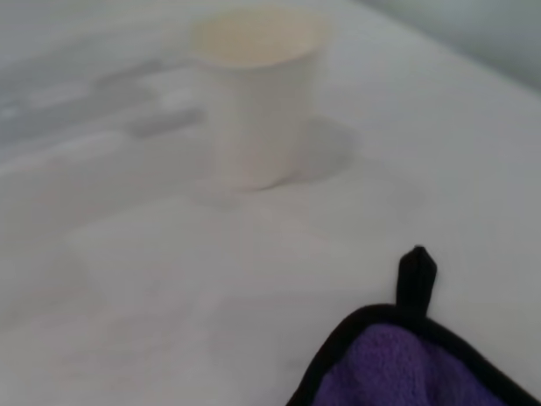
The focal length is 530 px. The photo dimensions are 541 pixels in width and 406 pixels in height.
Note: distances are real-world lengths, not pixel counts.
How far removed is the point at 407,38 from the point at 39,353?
1.347 feet

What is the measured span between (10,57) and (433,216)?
409mm

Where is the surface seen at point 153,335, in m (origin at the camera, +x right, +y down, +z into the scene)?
(-0.059, 0.068, 0.272)

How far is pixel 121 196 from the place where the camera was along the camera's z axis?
1.151 feet

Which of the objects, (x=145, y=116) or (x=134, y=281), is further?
(x=145, y=116)

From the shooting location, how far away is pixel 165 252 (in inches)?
12.33

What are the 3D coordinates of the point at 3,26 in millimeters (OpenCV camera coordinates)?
(-273, -181, 553)

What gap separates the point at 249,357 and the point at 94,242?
0.124 meters

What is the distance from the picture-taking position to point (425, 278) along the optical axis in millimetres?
285

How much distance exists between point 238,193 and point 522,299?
17.8 centimetres

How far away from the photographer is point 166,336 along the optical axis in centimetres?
27.1

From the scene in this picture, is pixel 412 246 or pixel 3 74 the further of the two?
pixel 3 74

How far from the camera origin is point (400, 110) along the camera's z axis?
0.413 m

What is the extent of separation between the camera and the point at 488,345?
0.847ft

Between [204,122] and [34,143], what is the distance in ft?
0.409

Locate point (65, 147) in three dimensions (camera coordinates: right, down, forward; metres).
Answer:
(-0.150, -0.041, 0.392)

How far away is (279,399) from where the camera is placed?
24.5cm

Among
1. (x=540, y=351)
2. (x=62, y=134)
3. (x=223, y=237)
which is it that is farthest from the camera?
(x=62, y=134)

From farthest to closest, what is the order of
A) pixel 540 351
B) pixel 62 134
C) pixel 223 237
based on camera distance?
pixel 62 134
pixel 223 237
pixel 540 351

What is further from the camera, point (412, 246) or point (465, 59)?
point (465, 59)

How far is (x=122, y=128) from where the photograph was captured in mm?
409

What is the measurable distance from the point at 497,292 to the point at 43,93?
37.9 cm

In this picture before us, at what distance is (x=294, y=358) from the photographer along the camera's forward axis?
0.259m
